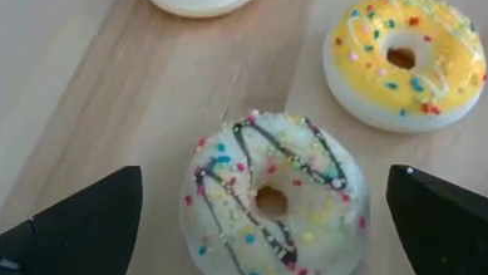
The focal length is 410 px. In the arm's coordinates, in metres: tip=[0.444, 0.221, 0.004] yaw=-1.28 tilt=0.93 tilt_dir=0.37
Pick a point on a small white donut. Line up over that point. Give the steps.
Small white donut: pixel (272, 204)
Spot straight below the gripper: (275, 187)
Error right in the image ≈ -0.001 m
Error up in the image ≈ -0.006 m
Image right, in the arm's axes = (cos(yaw), sin(yaw)) = (cos(-1.28), sin(-1.28)) = (0.287, -0.958)
Image up, in the arm's axes = (-sin(yaw), cos(yaw)) = (0.958, 0.287)
Move = error right · image right + error up · image up = -0.001 · (0.287, -0.958) + (-0.006) · (0.958, 0.287) = (-0.006, -0.001) m
New position = tip + move = (0.444, 0.221) + (-0.006, -0.001) = (0.438, 0.220) m
Length of the move = √((-0.006)² + (-0.001)²) = 0.006 m
Lined up before moving (within 0.02 m)? 0.006 < 0.02, so yes
